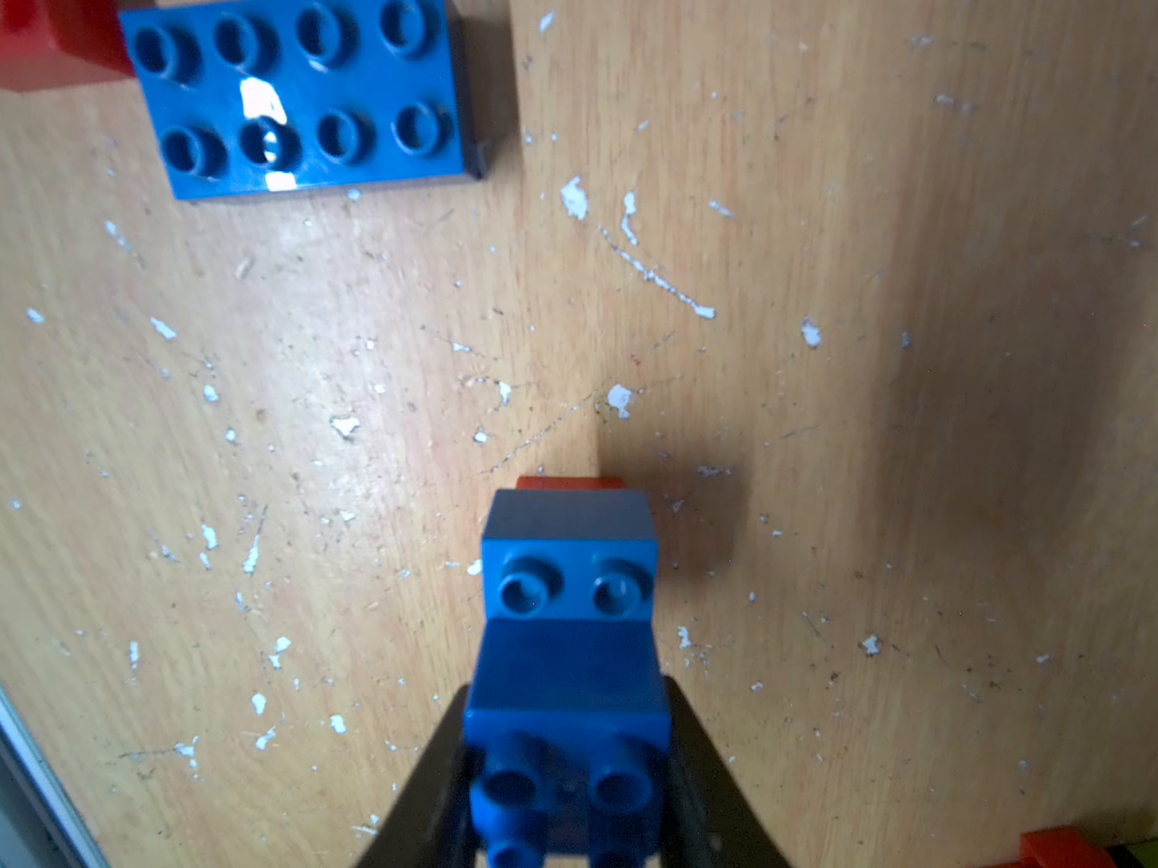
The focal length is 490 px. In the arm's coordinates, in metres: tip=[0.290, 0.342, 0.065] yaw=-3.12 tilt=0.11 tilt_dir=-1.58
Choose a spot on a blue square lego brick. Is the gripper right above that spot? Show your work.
Blue square lego brick: pixel (294, 95)
Going straight down, the gripper lands at: (554, 707)
Error right in the image ~ -0.054 m
Error up in the image ~ 0.105 m
Image right, in the arm's axes = (cos(yaw), sin(yaw)) = (cos(-3.12), sin(-3.12)) = (-1.000, -0.022)
Image up, in the arm's axes = (-sin(yaw), cos(yaw)) = (0.022, -1.000)
Move = error right * image right + error up * image up = -0.054 * (-1.000, -0.022) + 0.105 * (0.022, -1.000) = (0.056, -0.104) m
Target = tip + move = (0.290, 0.342) + (0.056, -0.104) = (0.346, 0.238) m
Length of the move = sqrt(0.056**2 + (-0.104)**2) = 0.118 m
Lined up (within 0.02 m)? 0.118 >= 0.02, so no
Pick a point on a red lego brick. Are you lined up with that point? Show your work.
Red lego brick: pixel (4, 43)
Going straight down, the gripper lands at: (554, 707)
Error right in the image ~ -0.111 m
Error up in the image ~ 0.113 m
Image right, in the arm's axes = (cos(yaw), sin(yaw)) = (cos(-3.12), sin(-3.12)) = (-1.000, -0.022)
Image up, in the arm's axes = (-sin(yaw), cos(yaw)) = (0.022, -1.000)
Move = error right * image right + error up * image up = -0.111 * (-1.000, -0.022) + 0.113 * (0.022, -1.000) = (0.113, -0.111) m
Target = tip + move = (0.290, 0.342) + (0.113, -0.111) = (0.403, 0.231) m
Length of the move = sqrt(0.113**2 + (-0.111)**2) = 0.158 m
Lined up (within 0.02 m)? 0.158 >= 0.02, so no
